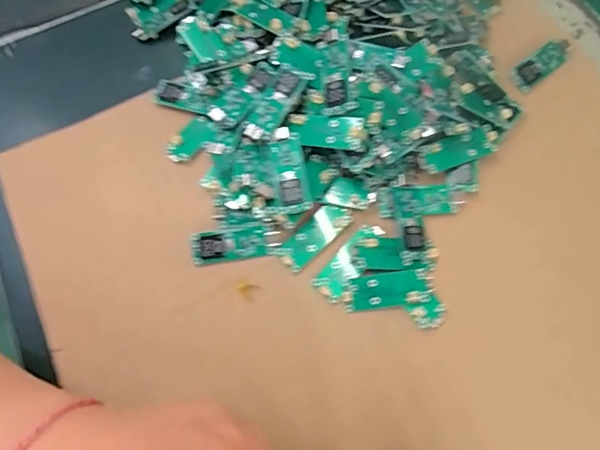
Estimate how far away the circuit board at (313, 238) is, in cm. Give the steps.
Edge pixels: (284, 264), (344, 208)
Physical size: about 5.0 cm
Size in the image = sqrt((344 - 284)^2 + (264 - 208)^2) = 82 px
Focal length: about 460 px
Distance = focal length * physical size / size in the image = 460 * 5.0 / 82 = 28.0 cm
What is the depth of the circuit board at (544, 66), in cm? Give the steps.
Edge pixels: (515, 83), (568, 42)
Physical size: about 4.8 cm
Size in the image = sqrt((568 - 515)^2 + (83 - 42)^2) = 67 px
Distance = focal length * physical size / size in the image = 460 * 4.8 / 67 = 33.0 cm
